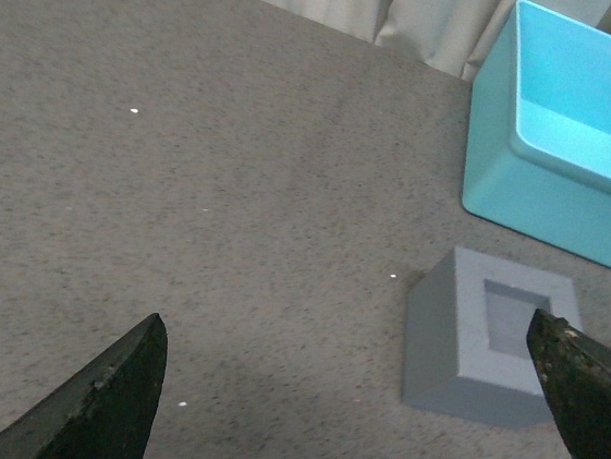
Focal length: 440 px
Query: What's the depth to the spot at pixel 530,331 (inches)?
Result: 3.9 inches
Query: What's the depth to the spot at pixel 89,349 (inches)?
Result: 10.9 inches
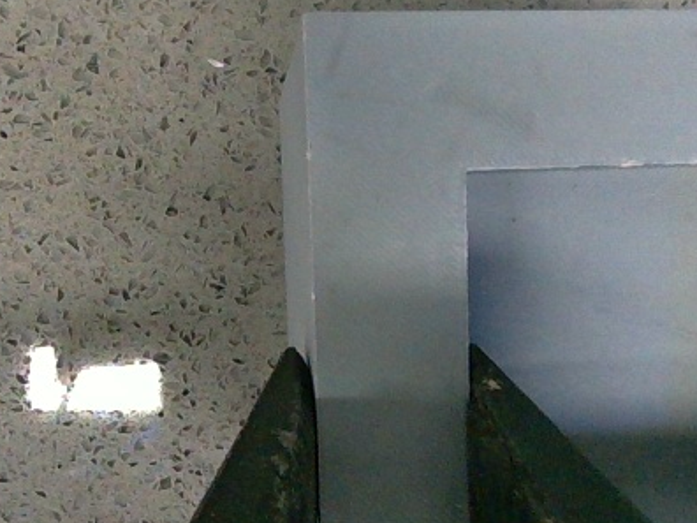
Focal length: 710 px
Query: What's the depth to the spot at pixel 101,85 (inches)?
Result: 6.1 inches
Query: What's the depth to the spot at pixel 234,351 (inches)?
Result: 6.4 inches
